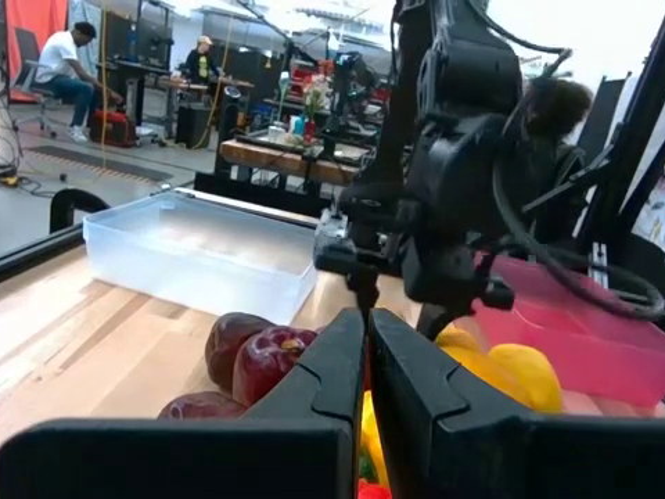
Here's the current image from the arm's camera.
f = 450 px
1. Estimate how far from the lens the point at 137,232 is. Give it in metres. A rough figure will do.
Approx. 0.61 metres
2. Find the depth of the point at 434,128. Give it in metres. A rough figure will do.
Approx. 0.33 metres
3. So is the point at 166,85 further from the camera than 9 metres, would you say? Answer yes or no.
No
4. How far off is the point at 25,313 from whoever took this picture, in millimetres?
Approx. 413 millimetres
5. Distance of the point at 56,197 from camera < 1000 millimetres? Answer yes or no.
Yes
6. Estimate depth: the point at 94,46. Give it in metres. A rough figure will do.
Approx. 4.32 metres
